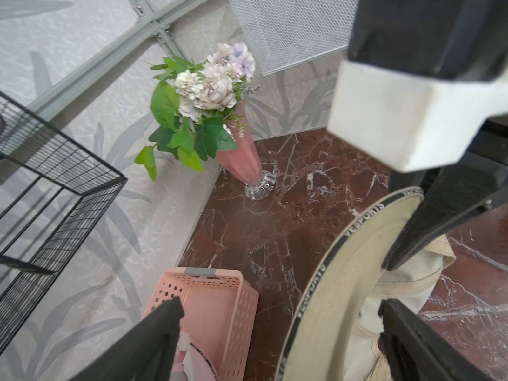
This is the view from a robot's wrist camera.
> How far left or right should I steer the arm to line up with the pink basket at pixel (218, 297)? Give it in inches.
5.1 in left or so.
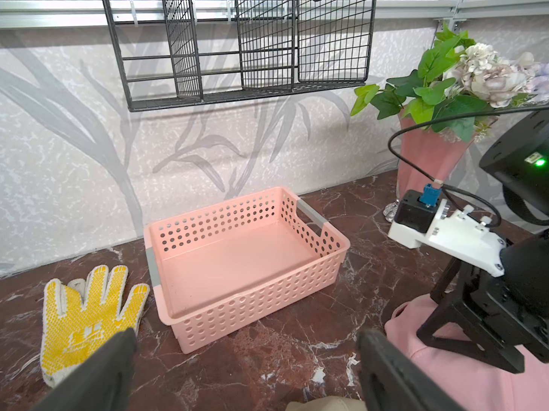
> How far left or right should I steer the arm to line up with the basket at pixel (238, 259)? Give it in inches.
0.6 in left or so.
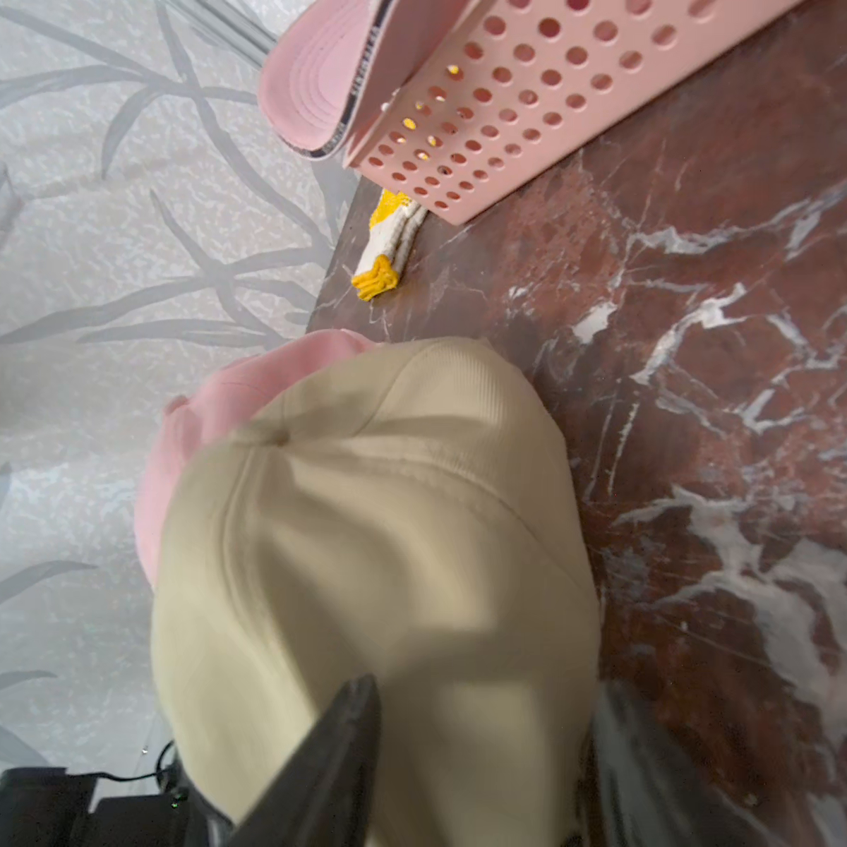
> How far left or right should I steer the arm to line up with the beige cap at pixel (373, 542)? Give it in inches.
1.0 in left or so.
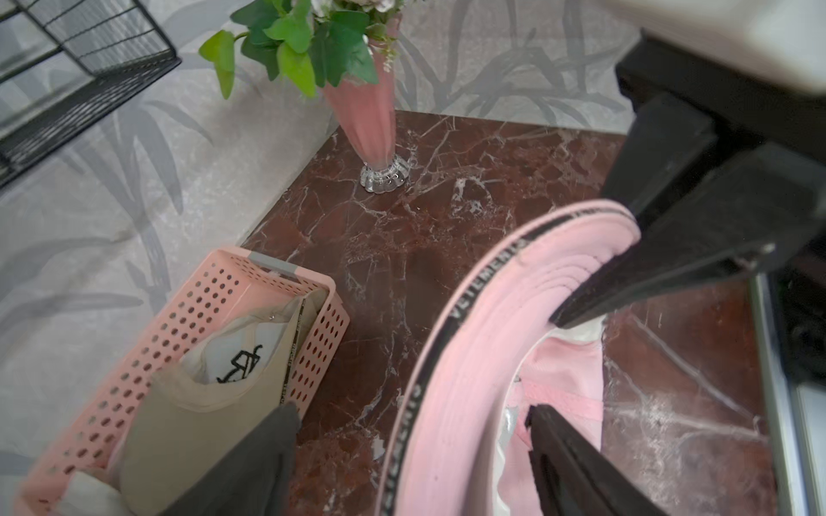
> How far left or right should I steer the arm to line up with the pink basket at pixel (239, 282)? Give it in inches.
10.4 in left or so.
